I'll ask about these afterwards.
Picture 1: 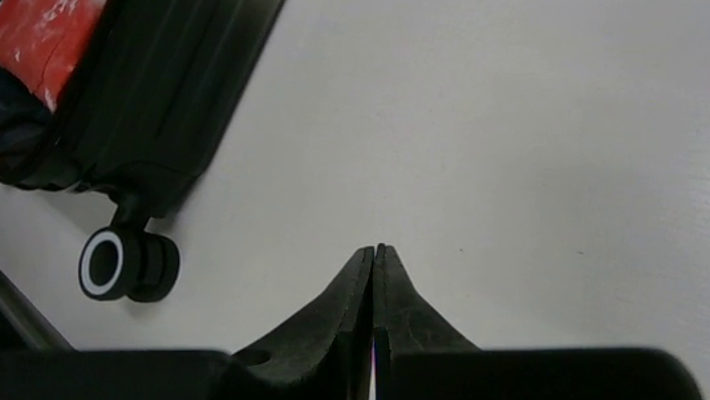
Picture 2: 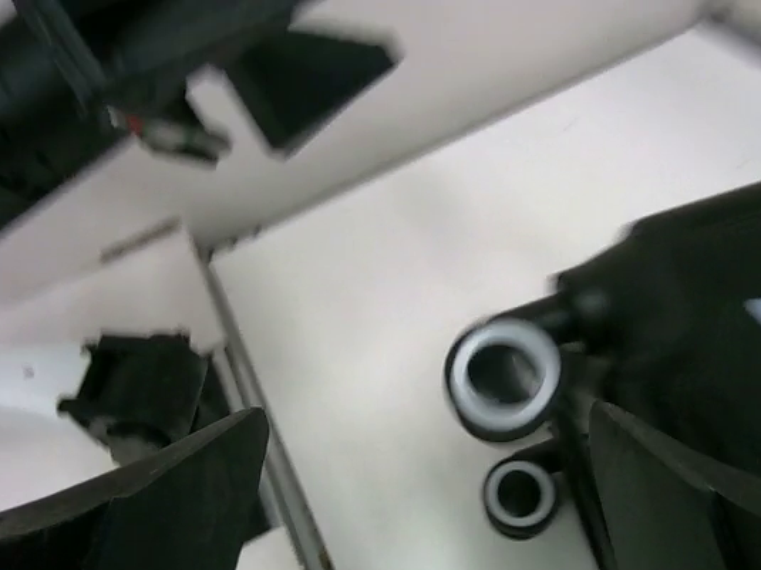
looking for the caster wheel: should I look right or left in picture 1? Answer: left
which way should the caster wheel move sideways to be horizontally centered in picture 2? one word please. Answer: left
